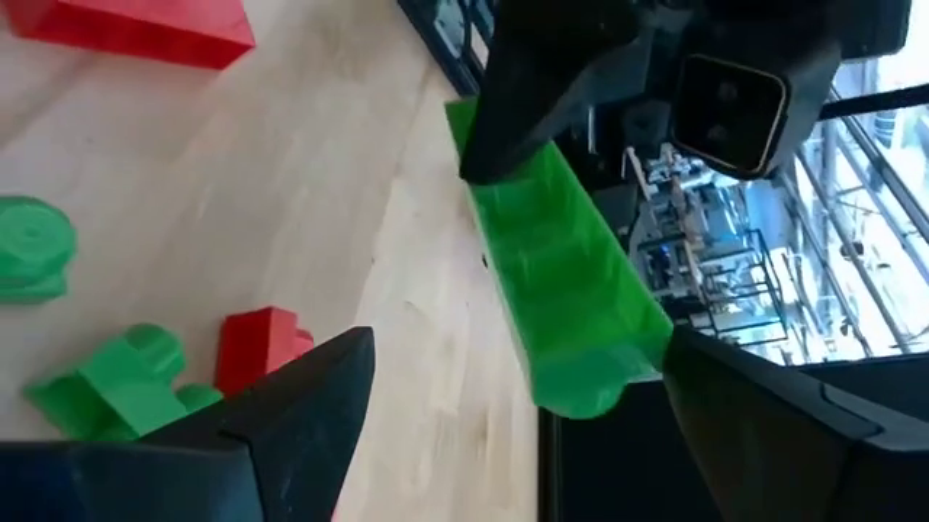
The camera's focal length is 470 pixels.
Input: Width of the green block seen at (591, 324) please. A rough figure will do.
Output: A gripper closing on the green block seen at (591, 324) needs an opening of about 0.03 m.
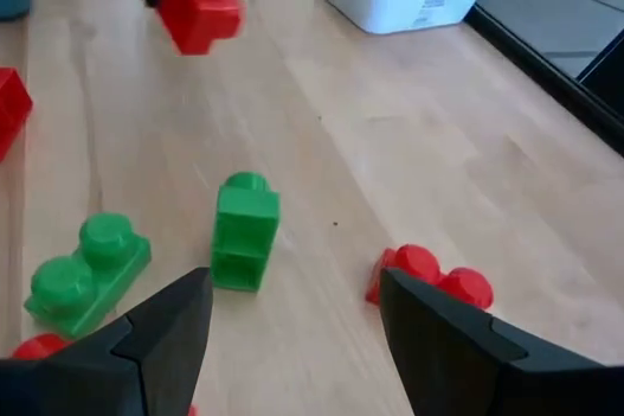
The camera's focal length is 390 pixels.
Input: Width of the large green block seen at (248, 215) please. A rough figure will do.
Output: A gripper closing on the large green block seen at (248, 215) needs an opening of about 0.03 m.
